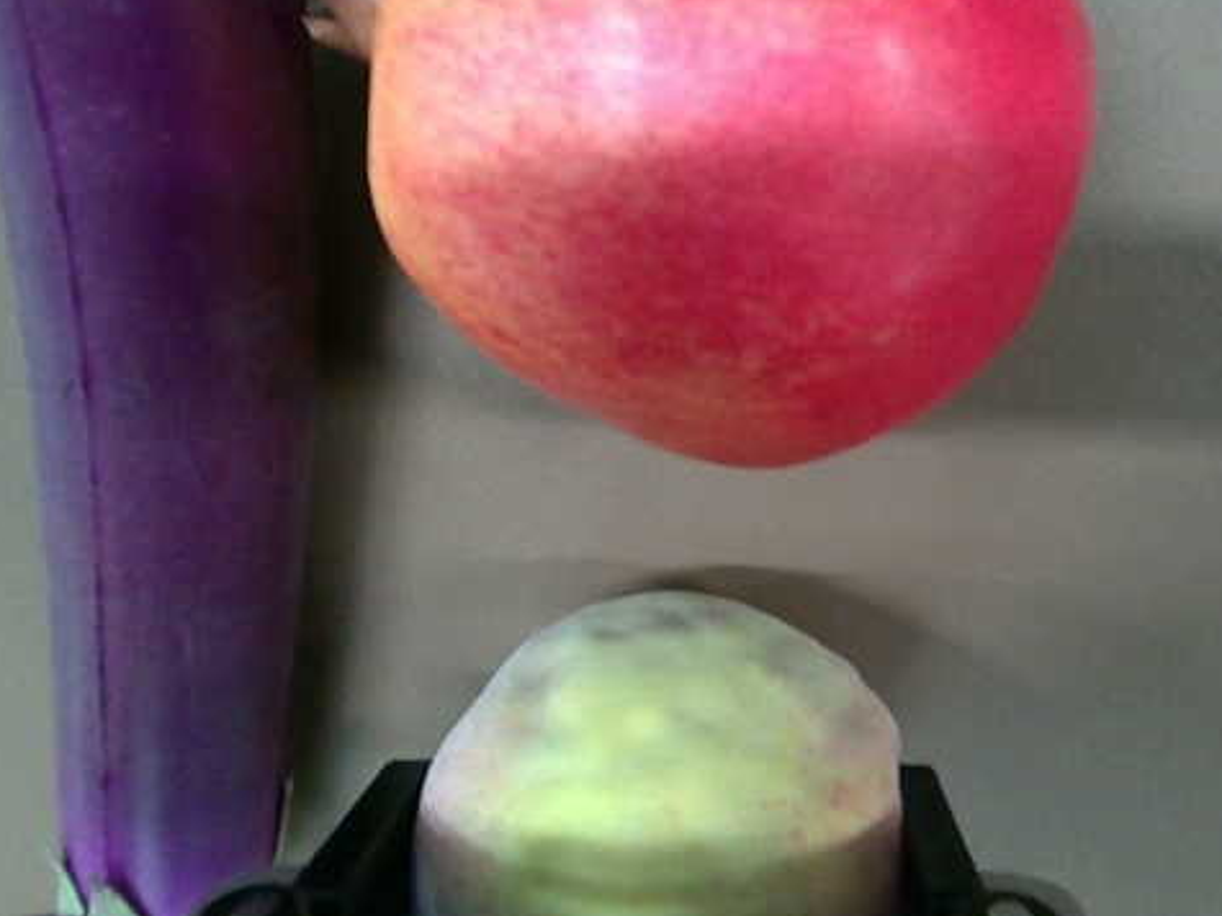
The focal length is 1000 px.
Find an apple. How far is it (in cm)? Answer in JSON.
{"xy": [659, 819], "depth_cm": 11.6}
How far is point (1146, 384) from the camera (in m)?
0.153
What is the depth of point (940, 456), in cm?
16.0
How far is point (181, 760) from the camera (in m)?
0.159
